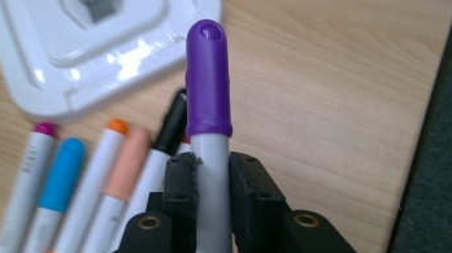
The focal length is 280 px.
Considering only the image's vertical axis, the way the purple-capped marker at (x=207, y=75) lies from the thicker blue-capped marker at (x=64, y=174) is up.
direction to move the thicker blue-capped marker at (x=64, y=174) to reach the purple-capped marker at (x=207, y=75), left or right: right
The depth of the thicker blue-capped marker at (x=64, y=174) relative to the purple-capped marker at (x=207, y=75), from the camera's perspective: farther.
